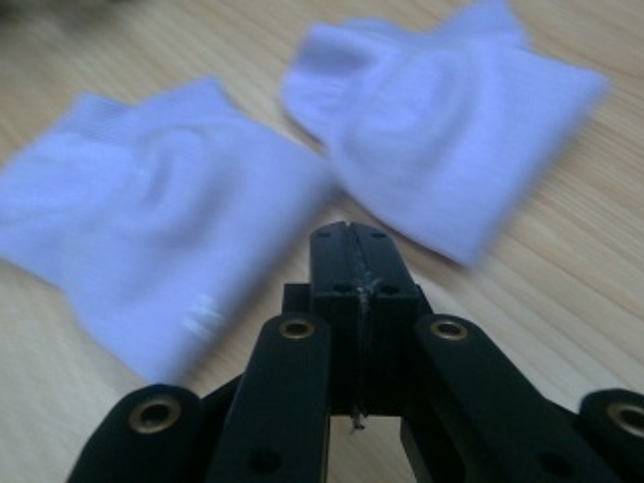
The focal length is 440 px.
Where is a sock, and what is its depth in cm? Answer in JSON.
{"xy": [443, 113], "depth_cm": 14.8}
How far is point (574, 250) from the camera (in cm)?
14.4
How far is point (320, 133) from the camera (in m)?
0.166
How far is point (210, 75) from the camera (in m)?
0.185
